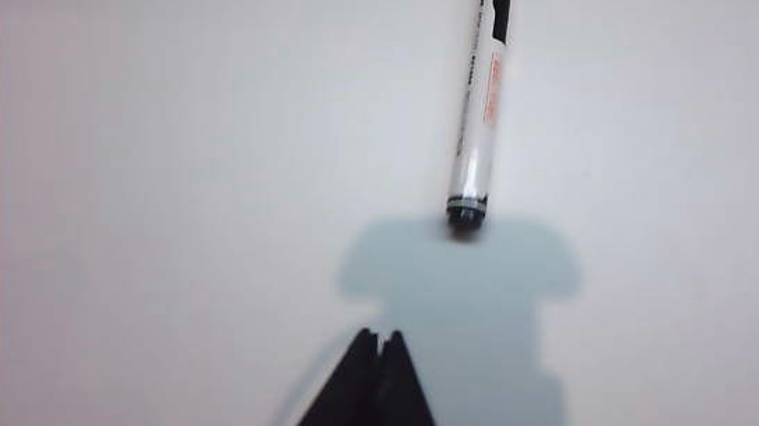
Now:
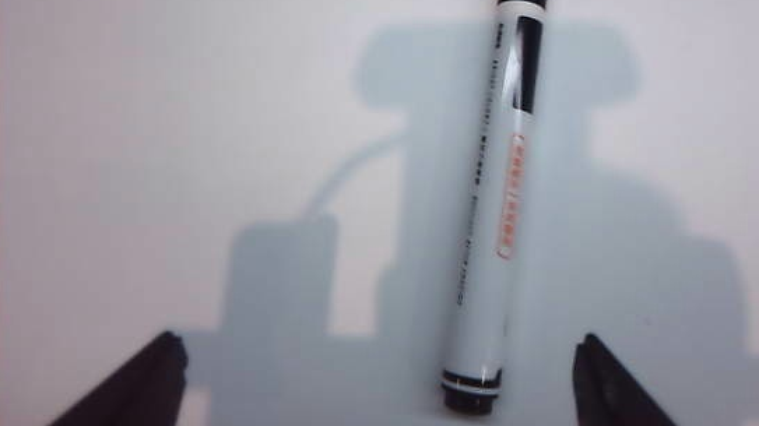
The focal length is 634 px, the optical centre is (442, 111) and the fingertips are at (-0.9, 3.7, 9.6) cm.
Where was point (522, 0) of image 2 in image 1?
out of view
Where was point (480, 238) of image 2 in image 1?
[472, 113]
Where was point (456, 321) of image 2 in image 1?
[456, 166]
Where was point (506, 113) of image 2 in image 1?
[488, 41]
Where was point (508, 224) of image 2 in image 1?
[490, 106]
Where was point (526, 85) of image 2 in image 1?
[501, 27]
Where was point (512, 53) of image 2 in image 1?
[491, 7]
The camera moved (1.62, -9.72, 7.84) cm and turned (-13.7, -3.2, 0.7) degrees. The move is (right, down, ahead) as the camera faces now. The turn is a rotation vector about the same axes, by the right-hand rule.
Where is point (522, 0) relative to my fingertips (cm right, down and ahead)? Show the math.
Same point in image 1: out of view, so can't triangulate
Depth ≈ 19.3 cm
Right of the camera = (x - centre x) × depth / focal length = (522 - 442) × 19.3 / 634 = 2.4 cm
Down from the camera = (y - centre y) × depth / focal length = (0 - 111) × 19.3 / 634 = -3.4 cm
From the fingertips = (right, down, depth) - fingertips = (2.4, -3.4, 19.3) - (-0.9, 3.7, 9.6) = (3.3, -7.1, 9.7) cm
If I closed now, would that point be between the fingertips? no
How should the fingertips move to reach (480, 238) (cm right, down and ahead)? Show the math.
Same point in image 1: (472, 113)
Lens distortion: small
Corrected for the turn = (472, 113) rotated by (13.7, 3.2, -0.7) degrees = (508, -42)
Disparity in y = -42 - 238 = -280 px
Pixels from centre = -42 - 111 = -153 px
Depth = (focal length × move down - pixels from centre × move ahead) / disparity = (634 × (-9.72) - (-153) × 7.84) / (-280) = (-6162.48 - (-1199.52)) / (-280) = -4962.96 / (-280) = 17.7 cm
Right of the camera = (x - centre x) × depth / focal length = (480 - 442) × 17.7 / 634 = 1.1 cm
Down from the camera = (y - centre y) × depth / focal length = (238 - 111) × 17.7 / 634 = 3.5 cm
From the fingertips = (right, down, depth) - fingertips = (1.1, 3.5, 17.7) - (-0.9, 3.7, 9.6) = (2.0, -0.2, 8.1) cm
If I closed now, would that point be between the fingertips? no
